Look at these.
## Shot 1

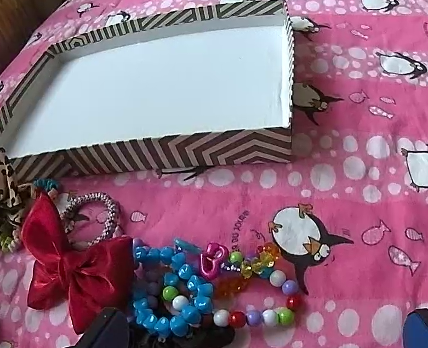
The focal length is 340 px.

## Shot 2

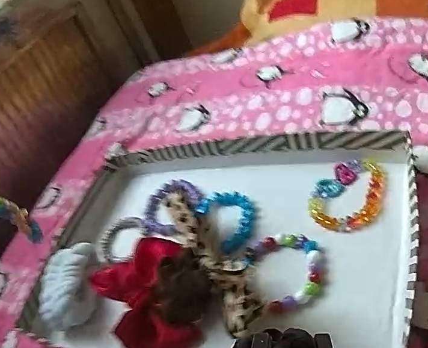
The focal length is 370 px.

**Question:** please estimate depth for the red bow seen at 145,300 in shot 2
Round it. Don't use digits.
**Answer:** Eleven inches

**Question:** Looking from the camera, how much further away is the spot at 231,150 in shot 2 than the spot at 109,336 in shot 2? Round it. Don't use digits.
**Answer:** Three inches

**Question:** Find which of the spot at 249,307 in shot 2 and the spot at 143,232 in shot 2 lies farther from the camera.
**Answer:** The spot at 143,232 in shot 2

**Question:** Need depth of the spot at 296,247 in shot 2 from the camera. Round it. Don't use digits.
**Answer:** Eleven inches

